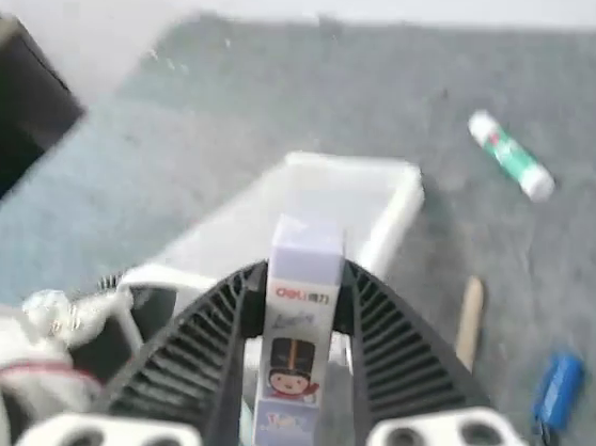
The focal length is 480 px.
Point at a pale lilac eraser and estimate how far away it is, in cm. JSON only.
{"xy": [303, 255], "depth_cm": 11.2}
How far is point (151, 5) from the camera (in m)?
0.788
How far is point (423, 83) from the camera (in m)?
0.496
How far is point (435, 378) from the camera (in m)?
0.089
